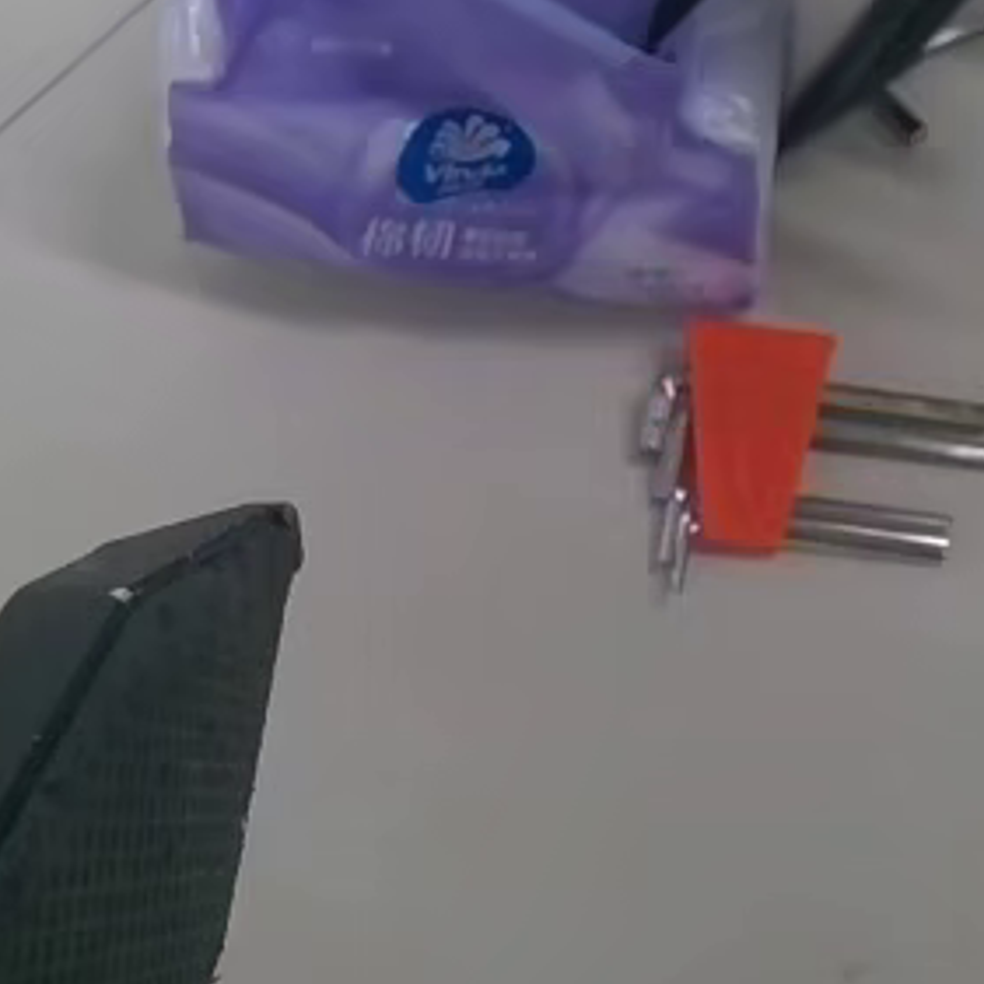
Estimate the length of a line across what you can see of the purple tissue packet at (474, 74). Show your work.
Real size ≈ 12.0 cm
Endpoints: (166, 35), (774, 113)
Size in pixels = √((774 - 166)² + (113 - 35)²) = 613 px
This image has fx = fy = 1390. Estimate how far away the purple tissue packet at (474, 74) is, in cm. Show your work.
Distance = focal length × real size / size in pixels = 1390 × 12.0 / 613 = 27.2 cm
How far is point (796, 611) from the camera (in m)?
0.24
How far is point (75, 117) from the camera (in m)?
0.32
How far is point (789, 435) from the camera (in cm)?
25.5
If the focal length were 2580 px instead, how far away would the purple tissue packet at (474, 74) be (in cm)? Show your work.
Distance = focal length × real size / size in pixels = 2580 × 12.0 / 613 = 50.5 cm
